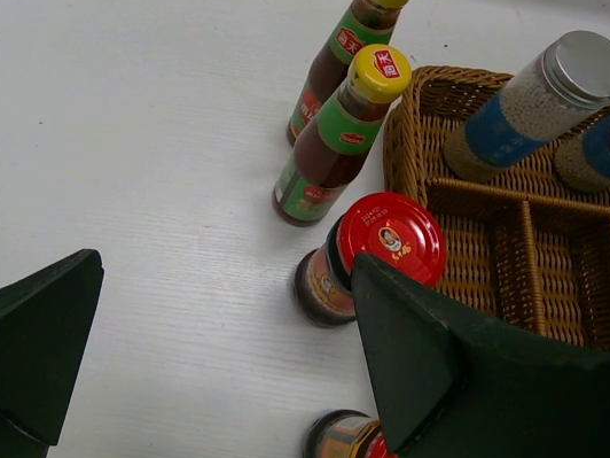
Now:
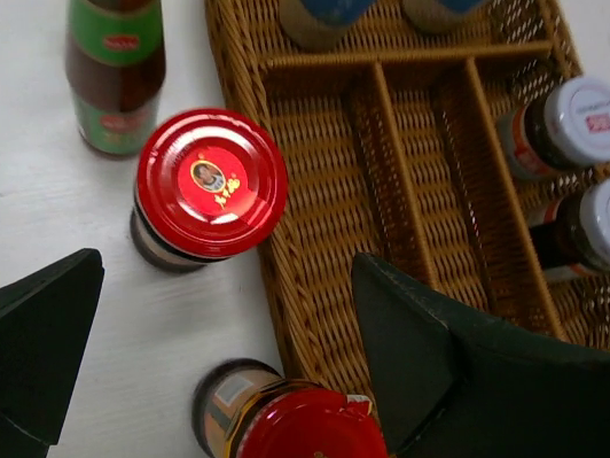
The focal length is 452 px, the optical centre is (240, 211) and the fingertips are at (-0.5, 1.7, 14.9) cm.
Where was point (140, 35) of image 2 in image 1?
[366, 136]
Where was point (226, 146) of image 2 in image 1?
[407, 222]
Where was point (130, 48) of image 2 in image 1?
[355, 143]
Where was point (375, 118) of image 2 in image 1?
[514, 247]
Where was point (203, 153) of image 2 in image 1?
[389, 222]
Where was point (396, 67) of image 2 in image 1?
[541, 209]
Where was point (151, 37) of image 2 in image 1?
[369, 140]
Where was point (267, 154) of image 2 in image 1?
[434, 237]
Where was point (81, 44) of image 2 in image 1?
[323, 133]
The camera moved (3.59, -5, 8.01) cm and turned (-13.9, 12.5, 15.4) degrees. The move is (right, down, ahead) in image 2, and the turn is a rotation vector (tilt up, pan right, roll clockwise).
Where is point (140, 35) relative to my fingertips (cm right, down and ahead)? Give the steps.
Match in image 1: (366, 136)
Lens distortion: small
Without the rotation = (366, 136) rotated by (13.9, -12.5, -15.4) degrees = (230, 2)
Parallax in x = 230 − 140 = 90 px
Pixels from centre = 230 − 240 = -10 px
Depth = (focal length × move right − pixels from centre × move ahead) ÷ parallax = (452 × 3.59 − (-10) × 8.01) ÷ 90 = (1622.68 − (-80.1)) ÷ 90 = 1702.78 ÷ 90 = 18.9 cm
Right of the camera = (x − centre x) × depth ÷ focal length = (140 − 240) × 18.9 ÷ 452 = -4.2 cm
Down from the camera = (y − centre y) × depth ÷ focal length = (35 − 211) × 18.9 ÷ 452 = -7.4 cm
From the fingertips = (right, down, depth) − fingertips = (-4.2, -7.4, 18.9) − (-0.5, 1.7, 14.9) = (-3.7, -9.1, 4.0) cm
Between the fingers? no
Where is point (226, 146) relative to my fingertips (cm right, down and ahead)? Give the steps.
Match in image 1: (407, 222)
Lens distortion: small
Without the rotation = (407, 222) rotated by (13.9, -12.5, -15.4) degrees = (289, 83)
Parallax in x = 289 − 226 = 63 px
Pixels from centre = 289 − 240 = 49 px
Depth = (focal length × move right − pixels from centre × move ahead) ÷ parallax = (452 × 3.59 − 49 × 8.01) ÷ 63 = (1622.68 − 392.49) ÷ 63 = 1230.19 ÷ 63 = 19.5 cm
Right of the camera = (x − centre x) × depth ÷ focal length = (226 − 240) × 19.5 ÷ 452 = -0.6 cm
Down from the camera = (y − centre y) × depth ÷ focal length = (146 − 211) × 19.5 ÷ 452 = -2.8 cm
From the fingertips = (right, down, depth) − fingertips = (-0.6, -2.8, 19.5) − (-0.5, 1.7, 14.9) = (-0.1, -4.5, 4.6) cm
Between the fingers? no
